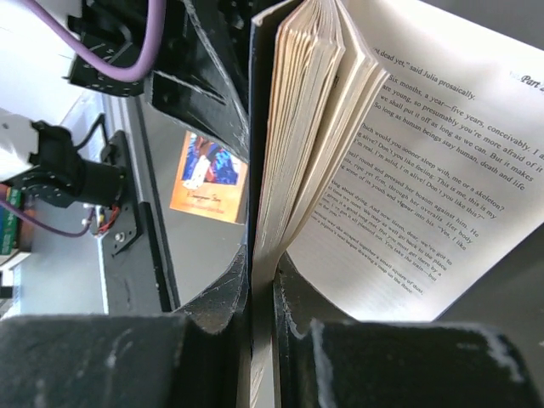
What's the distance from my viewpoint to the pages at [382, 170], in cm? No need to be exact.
24 centimetres

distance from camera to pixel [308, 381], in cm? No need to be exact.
3 centimetres

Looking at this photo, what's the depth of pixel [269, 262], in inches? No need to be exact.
4 inches

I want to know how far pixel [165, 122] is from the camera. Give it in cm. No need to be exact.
48 centimetres

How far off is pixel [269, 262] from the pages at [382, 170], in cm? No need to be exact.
16 centimetres

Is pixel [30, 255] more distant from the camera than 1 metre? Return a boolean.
false

